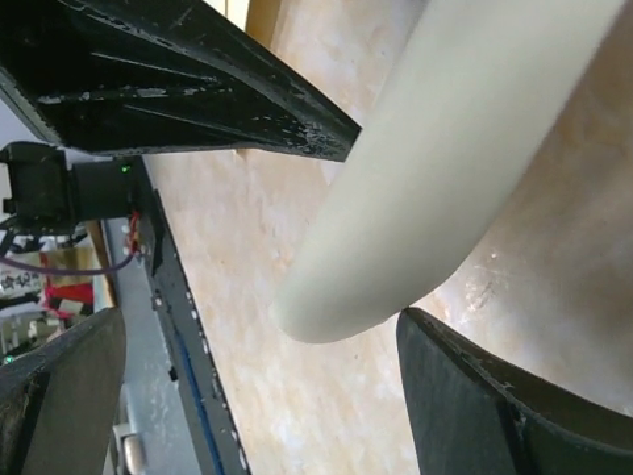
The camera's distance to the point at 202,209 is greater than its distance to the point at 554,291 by 26.5 centimeters.
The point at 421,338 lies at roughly 12.9 centimeters from the camera.
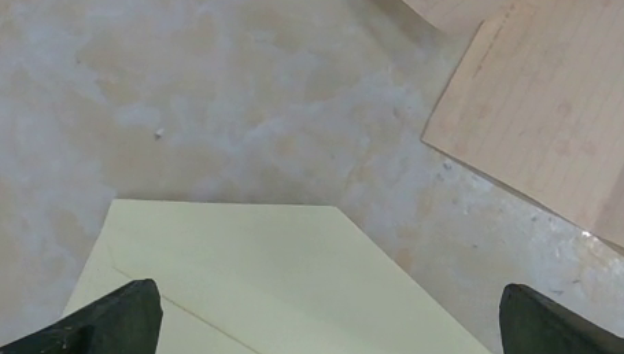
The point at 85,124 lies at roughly 32.8 centimeters from the camera.
